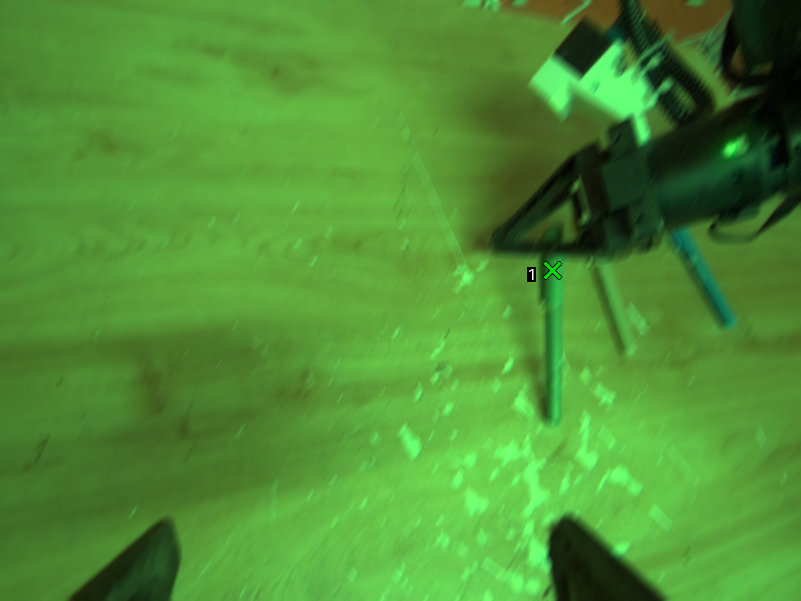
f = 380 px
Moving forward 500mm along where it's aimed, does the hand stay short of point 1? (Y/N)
N
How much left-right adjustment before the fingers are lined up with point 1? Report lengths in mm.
145 to the right
